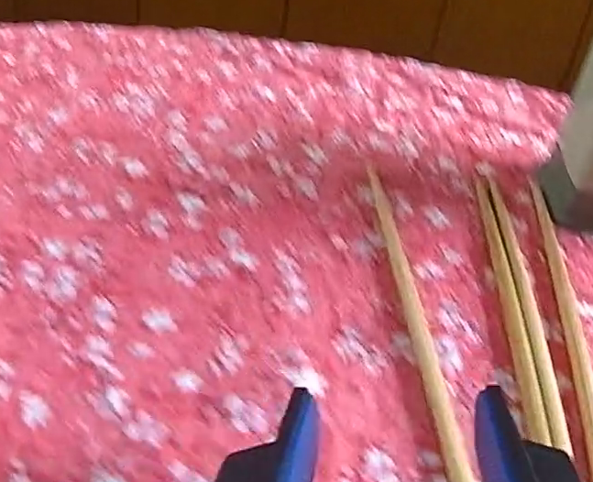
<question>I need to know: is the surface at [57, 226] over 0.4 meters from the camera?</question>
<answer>No.</answer>
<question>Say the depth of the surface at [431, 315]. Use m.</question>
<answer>0.209 meters.</answer>
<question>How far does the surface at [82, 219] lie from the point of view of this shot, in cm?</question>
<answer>23.3 centimeters.</answer>
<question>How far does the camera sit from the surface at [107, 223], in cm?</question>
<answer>23.2 centimeters.</answer>
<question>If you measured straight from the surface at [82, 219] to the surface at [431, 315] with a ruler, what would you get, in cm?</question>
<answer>15.1 centimeters.</answer>
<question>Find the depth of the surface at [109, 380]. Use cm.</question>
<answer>17.7 centimeters.</answer>
